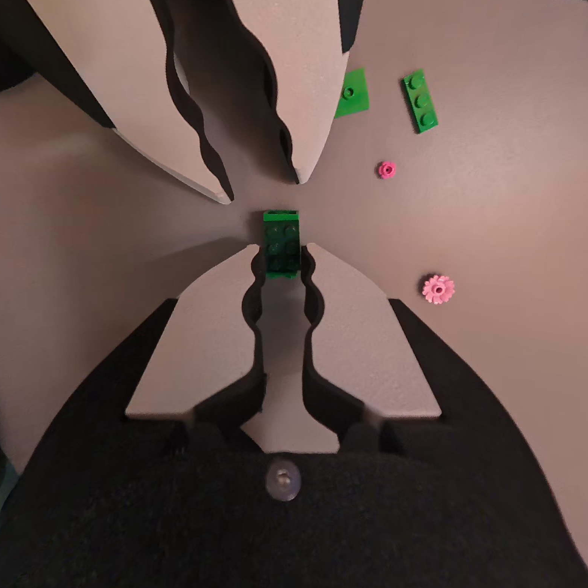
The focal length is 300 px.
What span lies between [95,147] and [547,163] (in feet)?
0.695

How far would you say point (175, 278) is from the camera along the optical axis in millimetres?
160

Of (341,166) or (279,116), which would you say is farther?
(341,166)

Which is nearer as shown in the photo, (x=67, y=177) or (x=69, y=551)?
(x=69, y=551)

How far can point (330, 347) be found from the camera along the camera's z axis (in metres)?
0.080

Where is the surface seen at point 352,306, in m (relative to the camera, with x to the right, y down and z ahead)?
(0.018, 0.003, 0.094)

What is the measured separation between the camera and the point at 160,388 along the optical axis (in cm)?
6.9

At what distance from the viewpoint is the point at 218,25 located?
0.390 feet

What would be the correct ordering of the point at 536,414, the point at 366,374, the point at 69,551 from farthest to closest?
the point at 536,414
the point at 366,374
the point at 69,551

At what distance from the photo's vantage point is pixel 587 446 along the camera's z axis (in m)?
0.193

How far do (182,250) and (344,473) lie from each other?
133 mm

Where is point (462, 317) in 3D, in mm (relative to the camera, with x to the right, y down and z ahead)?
(89, 12, 165)

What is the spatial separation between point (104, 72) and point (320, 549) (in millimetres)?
115

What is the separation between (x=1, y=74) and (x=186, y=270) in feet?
0.378

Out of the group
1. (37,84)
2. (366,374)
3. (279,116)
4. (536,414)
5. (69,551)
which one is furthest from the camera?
(536,414)

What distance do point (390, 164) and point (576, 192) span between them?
88 millimetres

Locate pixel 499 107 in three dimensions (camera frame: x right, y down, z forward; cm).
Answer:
(9.0, -8.2, 12.9)

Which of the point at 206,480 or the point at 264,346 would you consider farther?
the point at 264,346

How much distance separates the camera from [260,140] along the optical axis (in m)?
0.135

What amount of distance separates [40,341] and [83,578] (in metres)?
0.180

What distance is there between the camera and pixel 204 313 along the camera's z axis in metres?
0.089

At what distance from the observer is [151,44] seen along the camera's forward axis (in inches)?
2.85

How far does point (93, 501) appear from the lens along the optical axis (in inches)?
1.94
